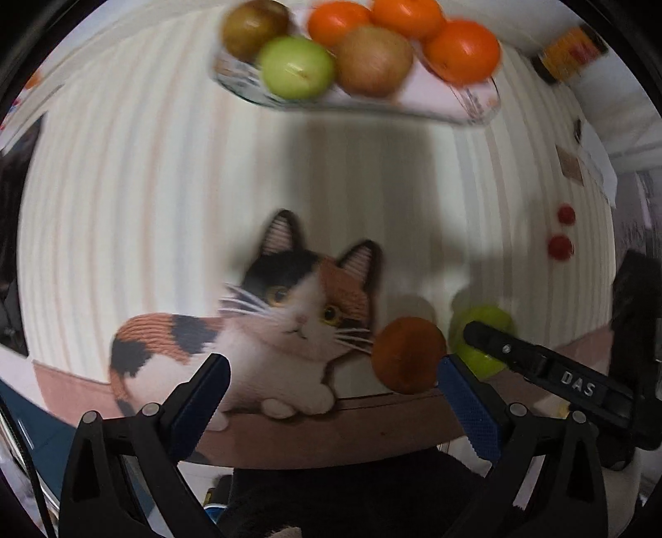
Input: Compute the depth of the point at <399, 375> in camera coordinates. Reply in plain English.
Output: Looking through the camera, the point at <399, 375> is about 0.147 m away.
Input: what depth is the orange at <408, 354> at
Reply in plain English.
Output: The depth of the orange at <408, 354> is 0.147 m.
